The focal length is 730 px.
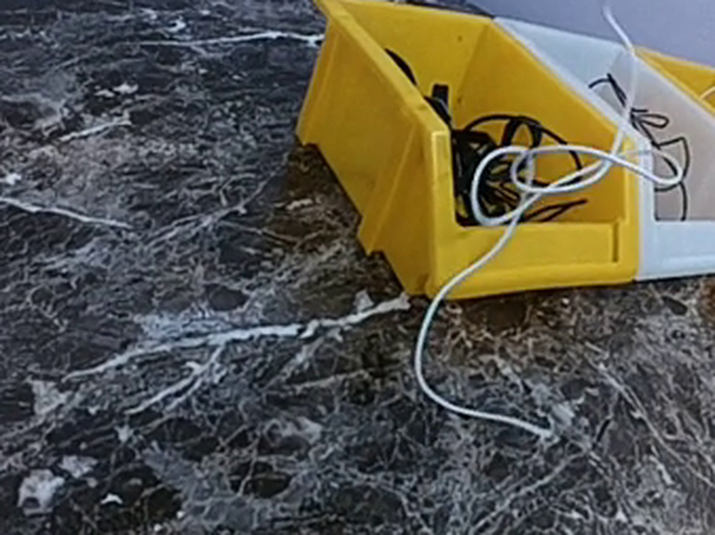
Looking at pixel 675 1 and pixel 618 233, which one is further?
pixel 675 1

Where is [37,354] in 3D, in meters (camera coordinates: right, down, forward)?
(-0.112, 0.030, 0.235)

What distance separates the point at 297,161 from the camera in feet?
1.233

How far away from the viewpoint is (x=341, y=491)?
230 millimetres

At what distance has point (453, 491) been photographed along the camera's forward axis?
0.794 ft

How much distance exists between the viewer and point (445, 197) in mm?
277

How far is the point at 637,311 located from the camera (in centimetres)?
36.1

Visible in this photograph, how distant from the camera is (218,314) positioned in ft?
0.907

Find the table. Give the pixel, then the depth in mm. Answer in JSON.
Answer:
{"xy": [457, 398], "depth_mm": 278}

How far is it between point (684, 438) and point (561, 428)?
0.066 m

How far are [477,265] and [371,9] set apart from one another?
16.7 cm

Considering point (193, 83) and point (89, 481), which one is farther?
point (193, 83)

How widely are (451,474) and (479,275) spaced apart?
82mm

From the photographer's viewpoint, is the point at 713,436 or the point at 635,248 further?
the point at 635,248

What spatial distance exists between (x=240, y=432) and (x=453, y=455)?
0.077 m

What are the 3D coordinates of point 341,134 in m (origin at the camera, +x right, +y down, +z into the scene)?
(-0.008, -0.067, 0.362)

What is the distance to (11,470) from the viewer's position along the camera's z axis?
0.650 ft

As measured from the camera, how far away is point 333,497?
0.227m
